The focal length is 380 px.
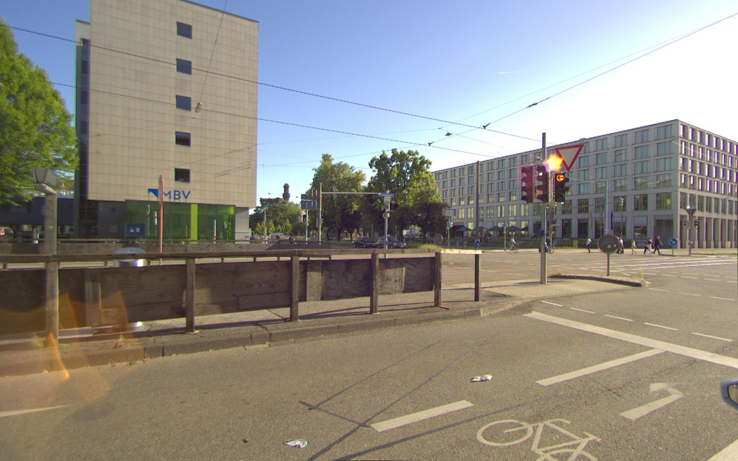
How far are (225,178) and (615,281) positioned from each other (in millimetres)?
34809

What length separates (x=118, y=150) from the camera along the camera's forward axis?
33211 mm

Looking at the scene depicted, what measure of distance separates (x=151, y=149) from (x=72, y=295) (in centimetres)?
3514

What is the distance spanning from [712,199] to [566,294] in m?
97.0

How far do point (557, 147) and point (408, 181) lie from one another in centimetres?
5304

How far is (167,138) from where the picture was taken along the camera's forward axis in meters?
35.0

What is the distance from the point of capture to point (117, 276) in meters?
4.66

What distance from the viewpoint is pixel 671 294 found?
966cm

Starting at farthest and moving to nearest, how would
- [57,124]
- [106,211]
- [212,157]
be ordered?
[212,157] > [106,211] > [57,124]

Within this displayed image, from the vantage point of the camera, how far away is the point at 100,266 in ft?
15.0

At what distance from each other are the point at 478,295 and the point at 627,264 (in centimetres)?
1496

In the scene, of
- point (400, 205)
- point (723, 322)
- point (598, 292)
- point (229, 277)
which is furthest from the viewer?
point (400, 205)

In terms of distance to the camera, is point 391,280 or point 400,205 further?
point 400,205

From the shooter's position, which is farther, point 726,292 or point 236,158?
point 236,158

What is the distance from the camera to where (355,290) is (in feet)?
20.8

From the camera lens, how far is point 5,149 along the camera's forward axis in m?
23.7

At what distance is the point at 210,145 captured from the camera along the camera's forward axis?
36995 millimetres

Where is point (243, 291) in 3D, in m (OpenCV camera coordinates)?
(-1.84, 0.80, 5.42)

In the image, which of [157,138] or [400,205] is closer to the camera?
[157,138]

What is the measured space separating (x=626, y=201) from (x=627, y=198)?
0.59m

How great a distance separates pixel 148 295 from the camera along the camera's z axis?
4.83m

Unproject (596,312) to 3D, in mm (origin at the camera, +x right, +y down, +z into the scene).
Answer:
(4350, 1472, 7330)

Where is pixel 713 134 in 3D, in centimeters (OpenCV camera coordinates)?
(7165, -1990, 7937)
